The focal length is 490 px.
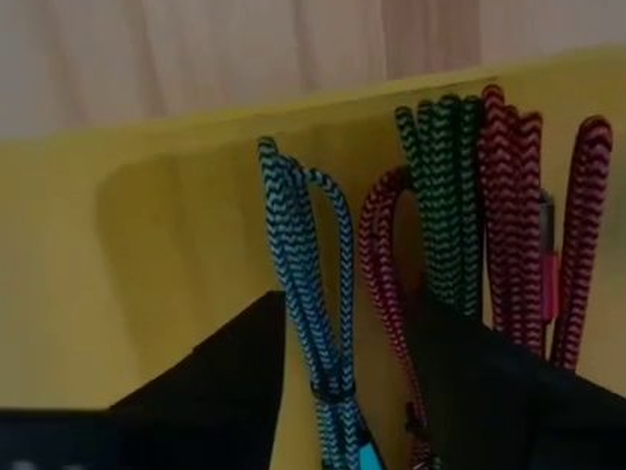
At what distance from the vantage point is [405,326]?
0.112 meters

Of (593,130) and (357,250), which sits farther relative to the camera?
(357,250)

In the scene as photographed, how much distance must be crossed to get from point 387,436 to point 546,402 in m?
0.096

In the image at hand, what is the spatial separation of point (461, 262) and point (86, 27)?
0.103 metres

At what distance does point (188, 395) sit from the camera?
62 mm

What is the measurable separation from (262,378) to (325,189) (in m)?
0.057

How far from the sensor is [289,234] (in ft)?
0.351

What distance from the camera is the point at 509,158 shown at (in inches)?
3.58

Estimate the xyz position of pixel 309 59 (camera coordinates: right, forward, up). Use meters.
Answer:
(-0.001, 0.128, 0.046)

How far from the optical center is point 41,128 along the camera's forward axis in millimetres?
120

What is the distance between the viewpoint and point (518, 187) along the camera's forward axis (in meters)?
0.092

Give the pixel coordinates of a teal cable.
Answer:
(313,299)

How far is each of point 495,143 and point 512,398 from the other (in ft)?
0.156

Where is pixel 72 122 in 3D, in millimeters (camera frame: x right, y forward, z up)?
(-60, 121, 28)

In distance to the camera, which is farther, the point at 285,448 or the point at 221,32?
the point at 285,448

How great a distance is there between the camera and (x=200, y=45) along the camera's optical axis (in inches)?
4.81

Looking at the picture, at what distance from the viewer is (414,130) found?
99mm
